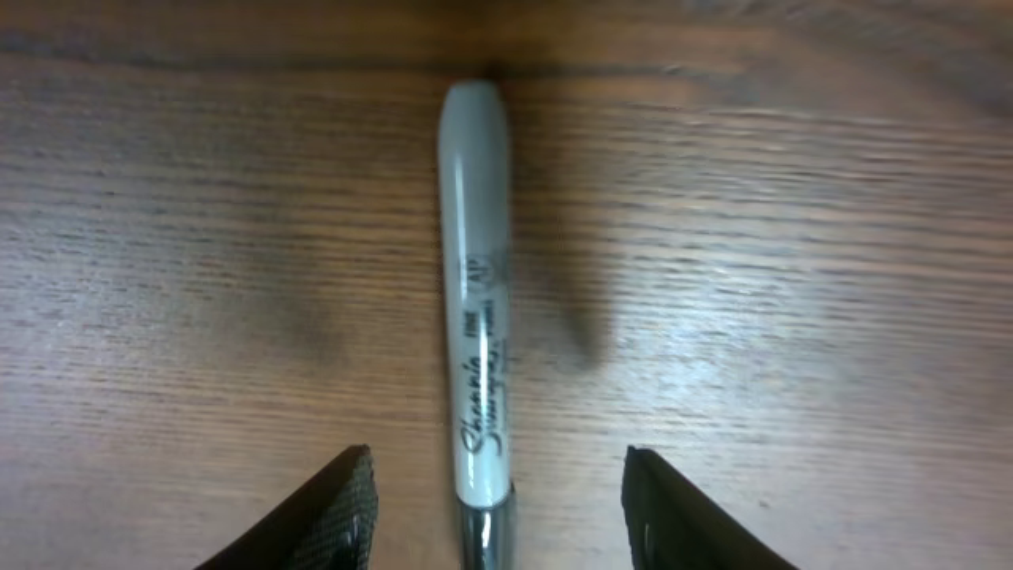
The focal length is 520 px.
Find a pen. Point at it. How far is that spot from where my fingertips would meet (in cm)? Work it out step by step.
Where the fingertips would meet: pixel (500, 472), depth ≈ 9.5 cm
Pen: pixel (472, 121), depth ≈ 7.7 cm
Forward = object depth - fingertip depth = 7.7 - 9.5 = -1.8 cm
Right of the fingertips ≈ -0.4 cm
Down from the fingertips ≈ -5.9 cm
Total distance = √(forward² + right² + down²) = √((-1.8)² + (-0.4)² + (-5.9)²) = 6.2 cm
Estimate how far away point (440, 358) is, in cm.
10.8
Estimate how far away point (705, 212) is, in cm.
9.0
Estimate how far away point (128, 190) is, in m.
0.091
